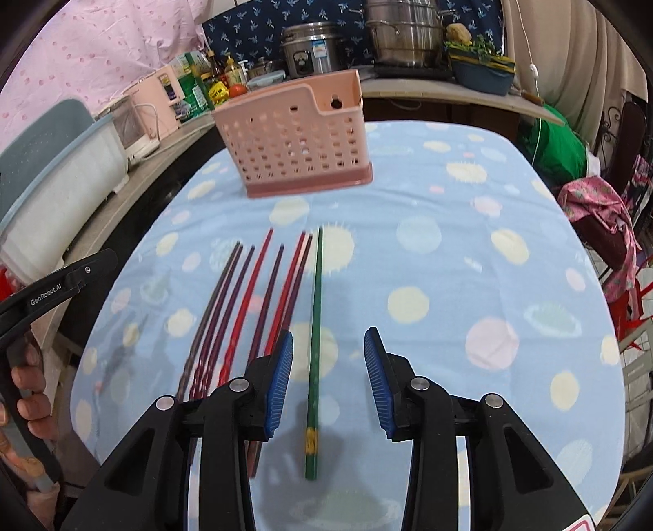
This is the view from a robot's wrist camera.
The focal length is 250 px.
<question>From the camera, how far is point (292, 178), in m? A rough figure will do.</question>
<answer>I'd estimate 0.32 m.</answer>
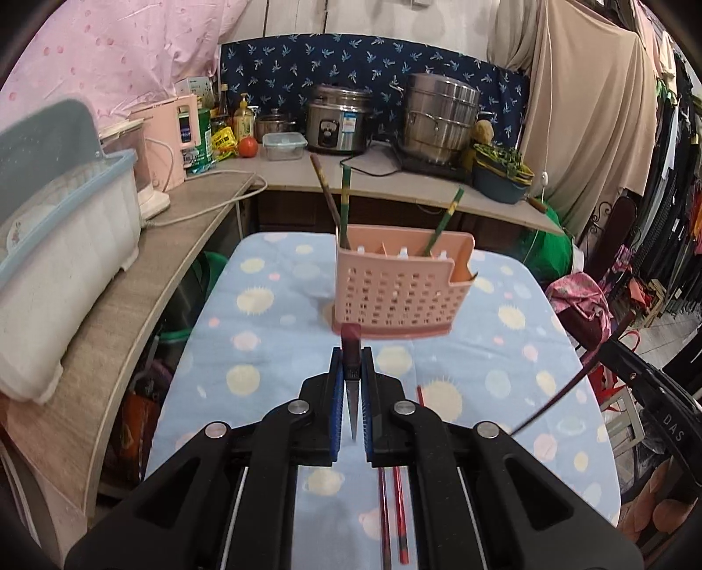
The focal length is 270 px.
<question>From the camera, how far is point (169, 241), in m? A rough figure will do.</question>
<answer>I'd estimate 0.41 m.</answer>
